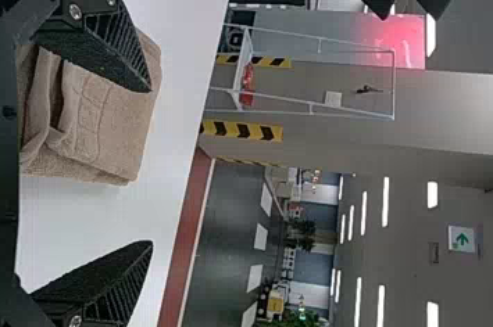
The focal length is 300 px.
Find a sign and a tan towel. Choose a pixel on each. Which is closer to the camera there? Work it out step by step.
Sign: pixel (461, 234), depth ≈ 284.4 cm
Tan towel: pixel (85, 122), depth ≈ 30.0 cm
Compare the depths: 30.0 < 284.4
Answer: tan towel
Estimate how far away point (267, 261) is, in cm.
852.8
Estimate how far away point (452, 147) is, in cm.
215.2
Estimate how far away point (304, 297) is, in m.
11.24
